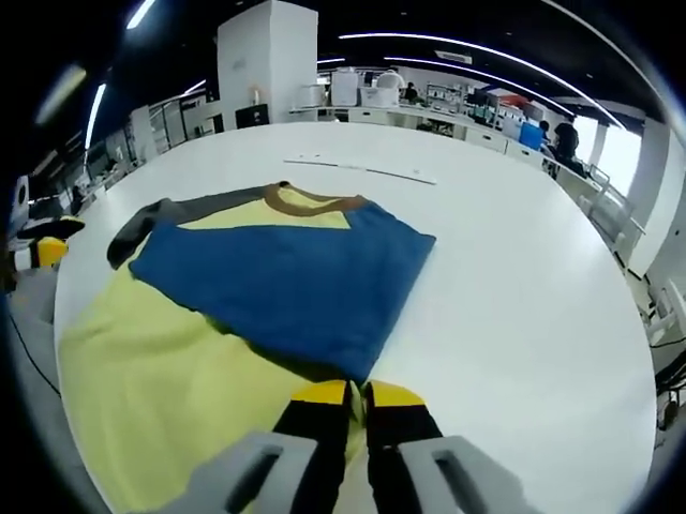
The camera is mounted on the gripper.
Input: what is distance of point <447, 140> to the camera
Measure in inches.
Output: Around 25.2 inches
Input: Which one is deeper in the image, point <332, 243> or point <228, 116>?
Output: Point <228, 116>
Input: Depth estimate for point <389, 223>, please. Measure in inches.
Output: Around 9.0 inches
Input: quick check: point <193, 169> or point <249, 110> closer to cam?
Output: Point <193, 169>
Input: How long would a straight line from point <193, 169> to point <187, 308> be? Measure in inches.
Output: Around 21.4 inches
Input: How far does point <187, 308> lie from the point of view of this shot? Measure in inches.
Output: Around 5.7 inches
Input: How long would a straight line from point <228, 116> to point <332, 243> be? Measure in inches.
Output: Around 126.6 inches
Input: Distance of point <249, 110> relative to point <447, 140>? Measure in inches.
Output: Around 95.0 inches
